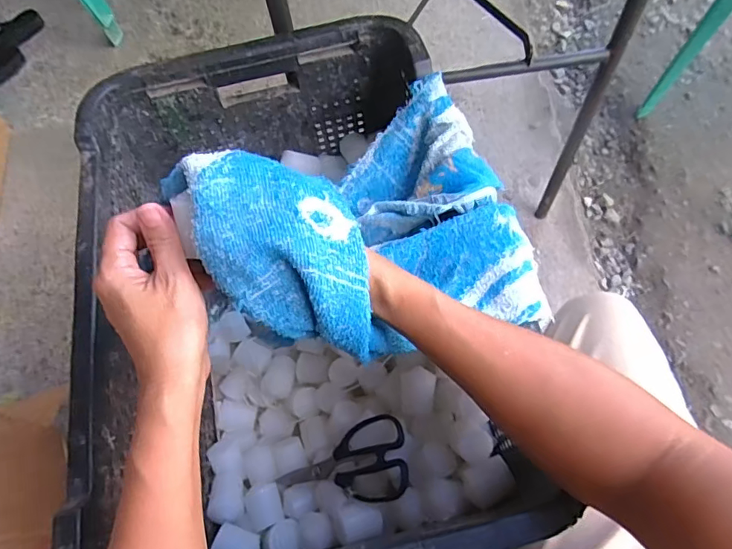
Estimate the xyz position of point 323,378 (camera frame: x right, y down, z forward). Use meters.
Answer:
(-0.054, 0.130, 0.627)

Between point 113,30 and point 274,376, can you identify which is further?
point 113,30

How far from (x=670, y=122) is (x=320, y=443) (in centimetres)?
115.9

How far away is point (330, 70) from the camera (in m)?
0.586

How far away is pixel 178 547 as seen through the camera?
0.948ft

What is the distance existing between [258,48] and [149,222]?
12.52 inches

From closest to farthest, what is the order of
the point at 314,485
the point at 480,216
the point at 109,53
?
the point at 480,216 → the point at 314,485 → the point at 109,53

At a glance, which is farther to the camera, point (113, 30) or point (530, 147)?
point (113, 30)

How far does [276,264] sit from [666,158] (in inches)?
46.02

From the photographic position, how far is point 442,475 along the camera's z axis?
50.1cm

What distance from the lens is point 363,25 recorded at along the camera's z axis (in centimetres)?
54.9

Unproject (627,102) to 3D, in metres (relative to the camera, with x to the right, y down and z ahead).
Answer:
(0.653, -0.430, 1.248)

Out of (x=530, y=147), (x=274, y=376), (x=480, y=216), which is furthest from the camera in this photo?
(x=530, y=147)

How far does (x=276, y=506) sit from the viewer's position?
21.81 inches

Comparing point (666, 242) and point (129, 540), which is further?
point (666, 242)

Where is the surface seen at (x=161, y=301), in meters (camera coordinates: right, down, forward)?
(-0.128, 0.017, 0.314)

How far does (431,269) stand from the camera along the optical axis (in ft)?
1.352

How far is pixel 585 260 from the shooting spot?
106.0cm

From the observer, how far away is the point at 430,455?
1.672ft

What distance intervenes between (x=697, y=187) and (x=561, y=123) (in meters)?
0.333

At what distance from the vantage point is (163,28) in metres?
1.472

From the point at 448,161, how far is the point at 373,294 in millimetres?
194

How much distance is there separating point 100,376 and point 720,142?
134.9 centimetres
